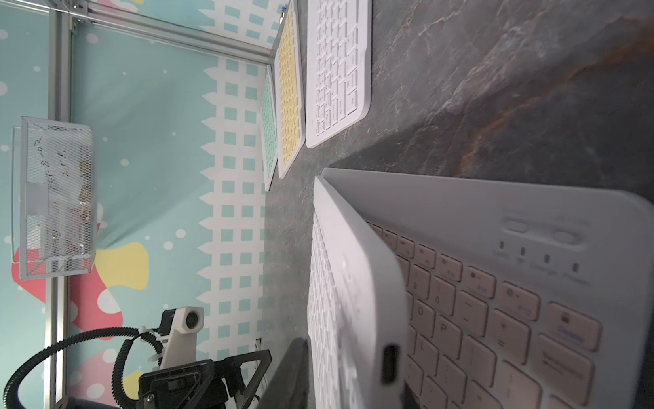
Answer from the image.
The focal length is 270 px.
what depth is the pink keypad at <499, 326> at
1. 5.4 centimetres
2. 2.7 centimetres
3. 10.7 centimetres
3. 10.7 centimetres
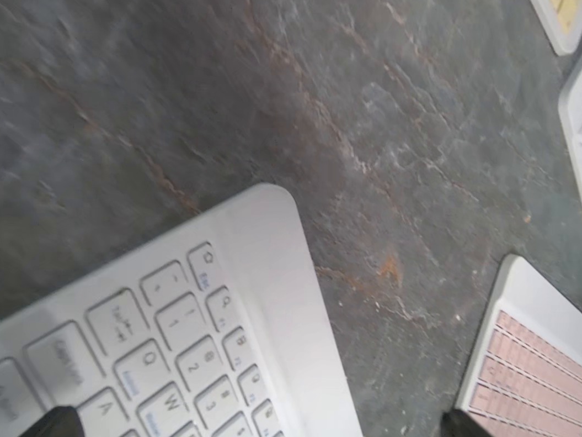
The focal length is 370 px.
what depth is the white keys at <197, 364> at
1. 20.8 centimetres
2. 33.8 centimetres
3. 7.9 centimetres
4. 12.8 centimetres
4. 12.8 centimetres
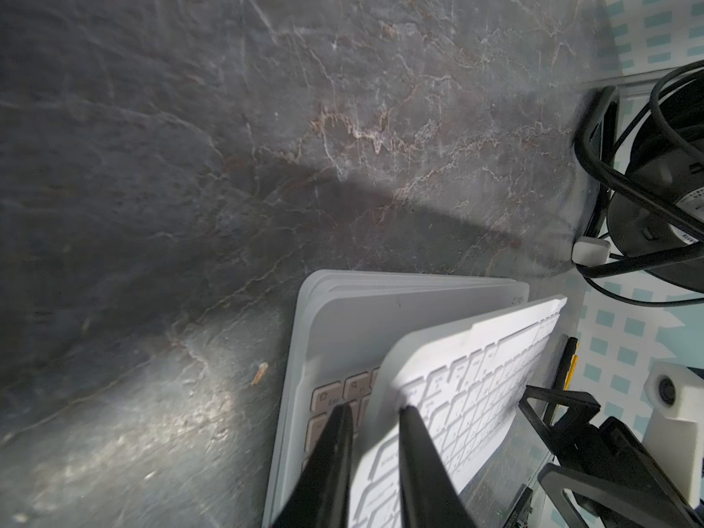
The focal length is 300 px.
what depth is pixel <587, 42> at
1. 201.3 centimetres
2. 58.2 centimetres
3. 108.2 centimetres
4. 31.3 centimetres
4. 31.3 centimetres
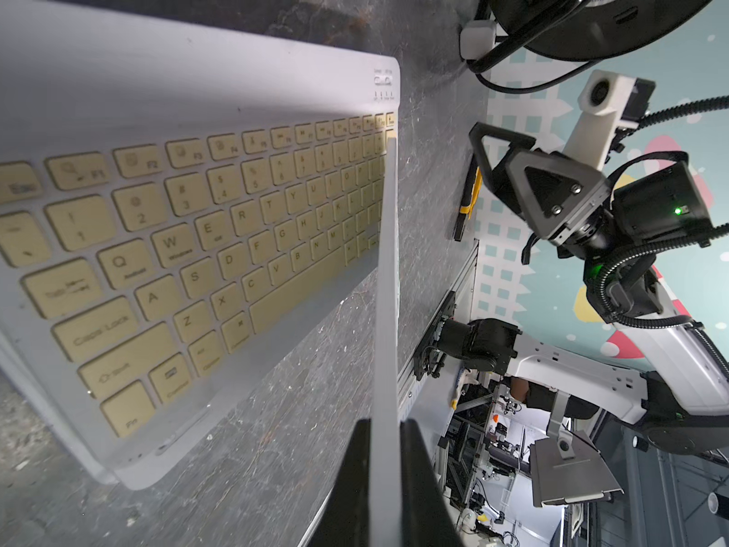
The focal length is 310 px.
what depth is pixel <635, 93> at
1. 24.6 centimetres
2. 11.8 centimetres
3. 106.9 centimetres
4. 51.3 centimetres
1. 24.6 centimetres
